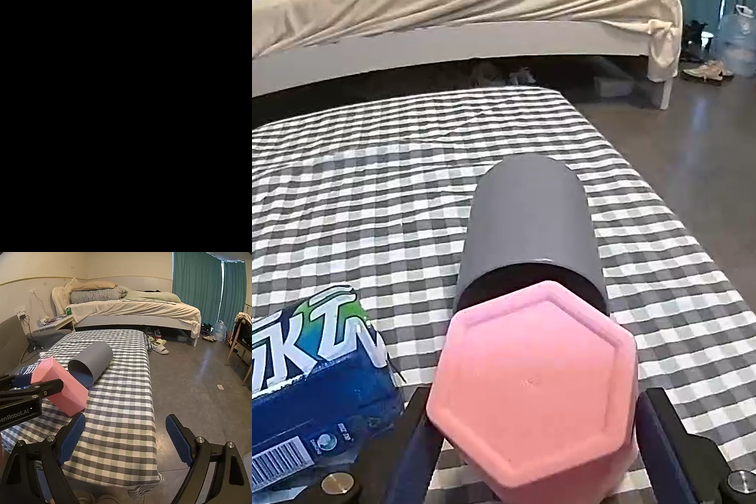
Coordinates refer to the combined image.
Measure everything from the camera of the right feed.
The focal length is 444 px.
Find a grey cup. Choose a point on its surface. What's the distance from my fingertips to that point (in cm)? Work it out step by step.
Where the fingertips would meet: pixel (537, 402), depth: about 13.1 cm
Grey cup: pixel (530, 225), depth: about 19.7 cm
Ahead = object depth - fingertip depth = 19.7 - 13.1 = 6.6 cm
Right of the fingertips: about -0.3 cm
Down from the fingertips: about -6.2 cm
Total distance = sqrt(ahead^2 + right^2 + down^2) = sqrt(6.6^2 + (-0.3)^2 + (-6.2)^2) = 9.1 cm
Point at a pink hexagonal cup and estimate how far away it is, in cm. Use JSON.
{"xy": [536, 391], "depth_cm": 10.0}
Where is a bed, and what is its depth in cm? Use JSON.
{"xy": [426, 1], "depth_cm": 123.8}
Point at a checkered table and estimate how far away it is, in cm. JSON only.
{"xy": [383, 173], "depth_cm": 34.3}
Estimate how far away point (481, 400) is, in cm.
10.0
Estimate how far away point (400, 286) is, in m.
0.259
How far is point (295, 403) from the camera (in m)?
0.137
